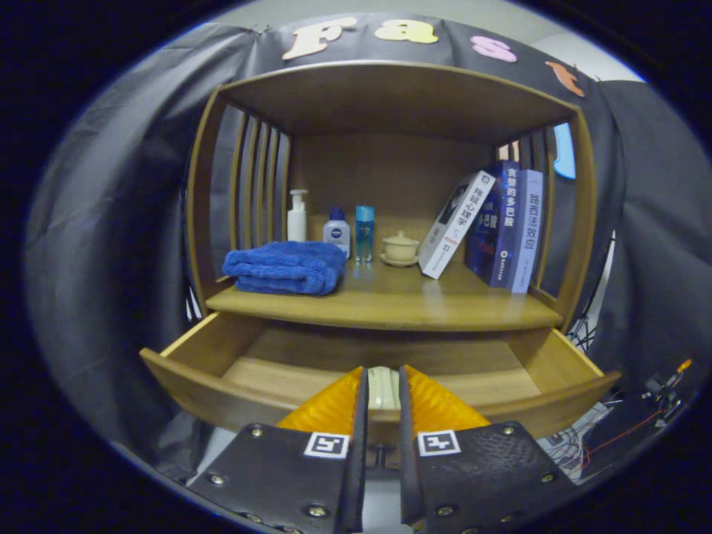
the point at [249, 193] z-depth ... 407 millimetres
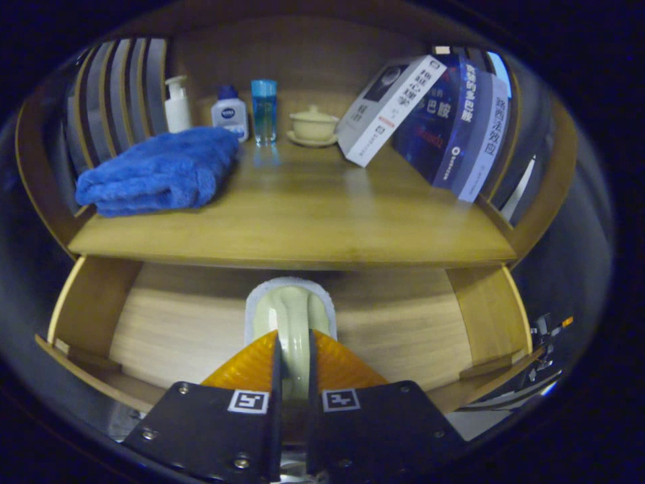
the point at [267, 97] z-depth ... 263 millimetres
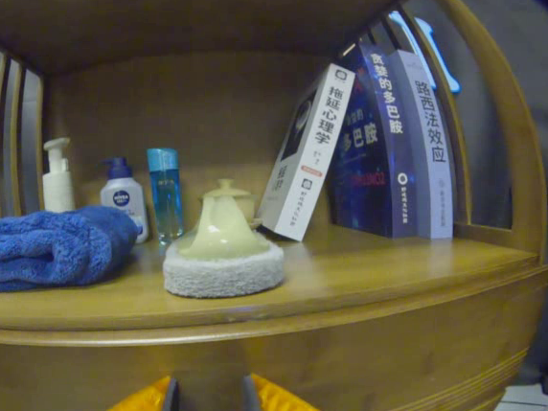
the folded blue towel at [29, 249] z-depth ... 163 millimetres
